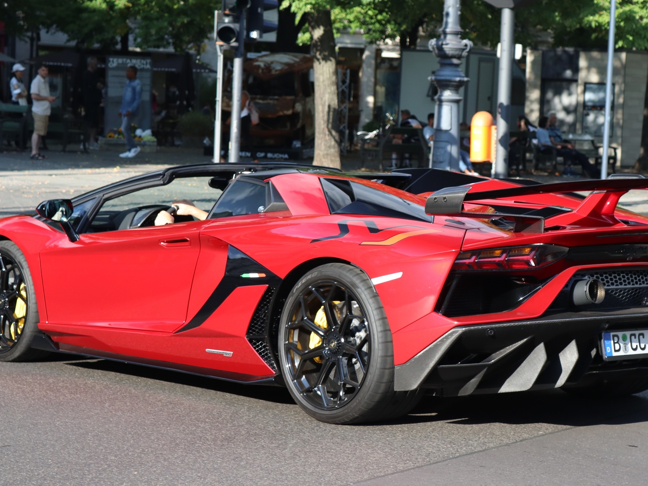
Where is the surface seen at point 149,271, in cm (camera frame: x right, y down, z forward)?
(-91, 15, 618)

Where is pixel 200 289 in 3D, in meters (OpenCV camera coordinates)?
(-0.61, 0.23, 5.89)

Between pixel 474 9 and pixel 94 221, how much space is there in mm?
19443

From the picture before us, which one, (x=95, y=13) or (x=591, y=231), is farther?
(x=95, y=13)

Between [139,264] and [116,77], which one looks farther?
[116,77]

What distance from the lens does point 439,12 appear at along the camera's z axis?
82.4ft

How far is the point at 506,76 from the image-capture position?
1477cm

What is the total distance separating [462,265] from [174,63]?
39.1 metres

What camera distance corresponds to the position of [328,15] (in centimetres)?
2482

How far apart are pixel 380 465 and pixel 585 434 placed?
45.7 inches

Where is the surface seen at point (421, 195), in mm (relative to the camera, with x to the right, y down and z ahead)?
(549, -271, 6727)

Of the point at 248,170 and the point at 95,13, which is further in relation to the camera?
the point at 95,13

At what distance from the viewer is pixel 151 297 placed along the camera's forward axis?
6.15 meters

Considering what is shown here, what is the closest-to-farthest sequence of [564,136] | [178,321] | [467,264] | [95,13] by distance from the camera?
1. [467,264]
2. [178,321]
3. [564,136]
4. [95,13]

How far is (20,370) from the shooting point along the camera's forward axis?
6747mm

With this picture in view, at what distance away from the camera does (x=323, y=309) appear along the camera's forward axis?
17.8 feet

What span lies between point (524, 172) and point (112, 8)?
14584 millimetres

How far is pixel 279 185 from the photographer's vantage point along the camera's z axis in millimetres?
5967

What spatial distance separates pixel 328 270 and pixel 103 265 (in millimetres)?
1612

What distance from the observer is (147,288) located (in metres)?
6.17

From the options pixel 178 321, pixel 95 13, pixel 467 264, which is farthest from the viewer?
pixel 95 13

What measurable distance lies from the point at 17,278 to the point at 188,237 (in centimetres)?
146

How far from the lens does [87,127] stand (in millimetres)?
29393
